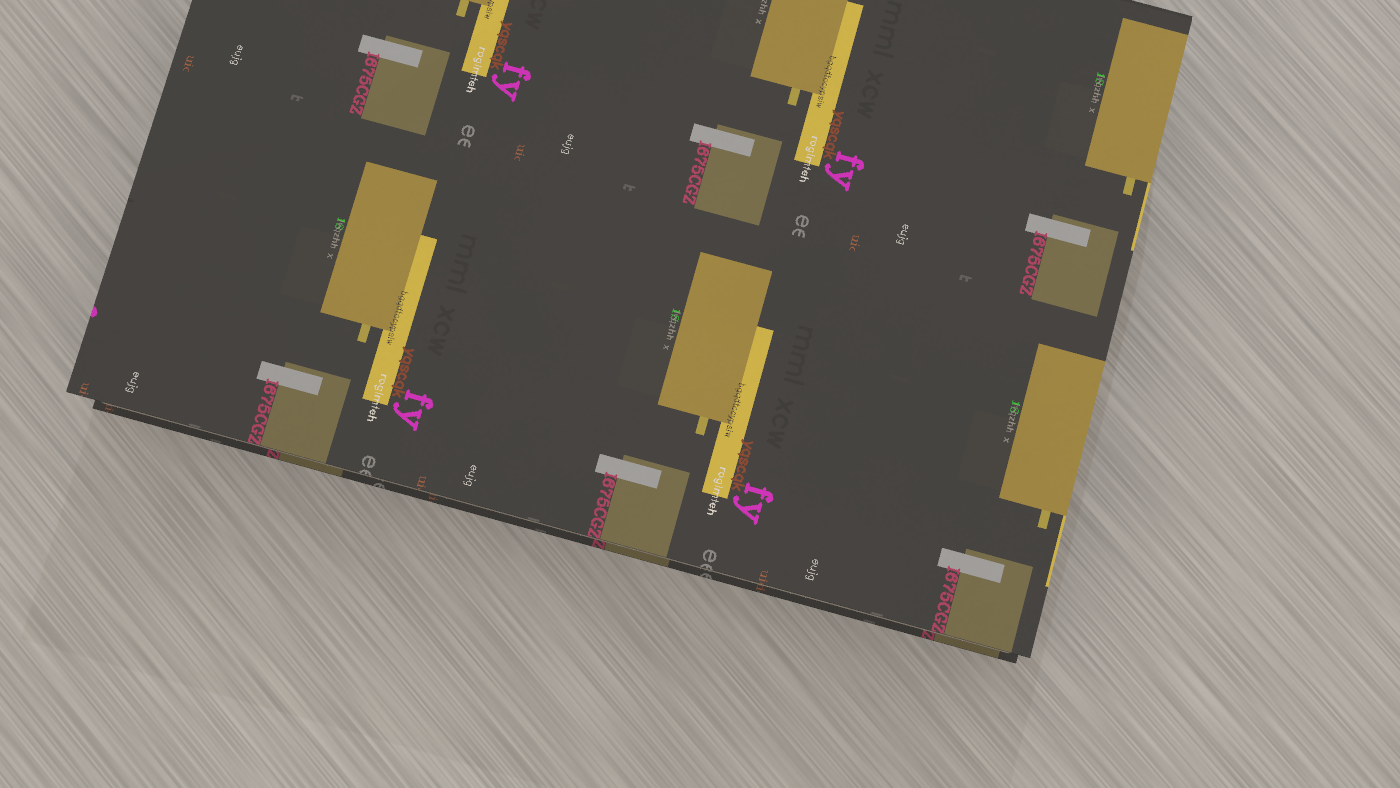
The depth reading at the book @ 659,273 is 0.478 meters.
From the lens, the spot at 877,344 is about 0.476 meters away.
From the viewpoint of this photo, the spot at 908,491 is 0.471 meters away.
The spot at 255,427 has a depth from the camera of 0.473 meters.
